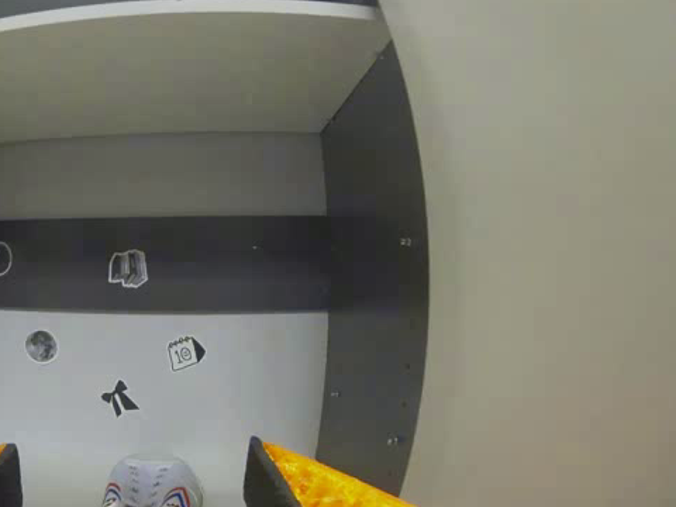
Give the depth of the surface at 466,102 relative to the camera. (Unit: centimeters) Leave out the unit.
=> 21.1
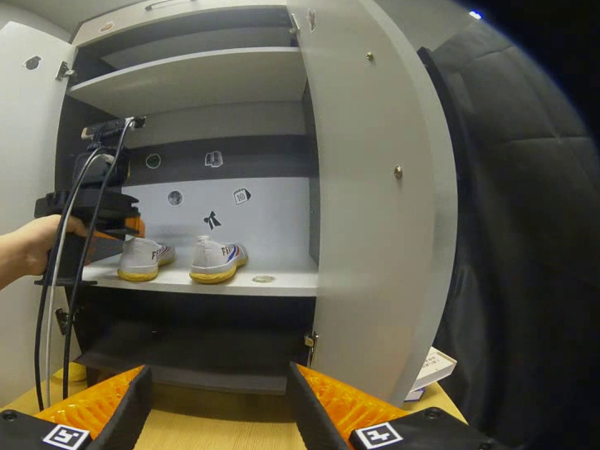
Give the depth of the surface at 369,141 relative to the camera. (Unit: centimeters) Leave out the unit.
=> 18.8
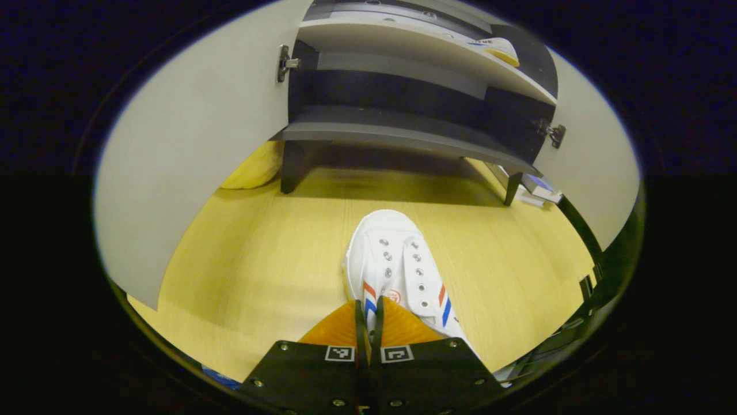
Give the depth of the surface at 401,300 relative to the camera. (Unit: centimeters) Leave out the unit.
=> 13.7
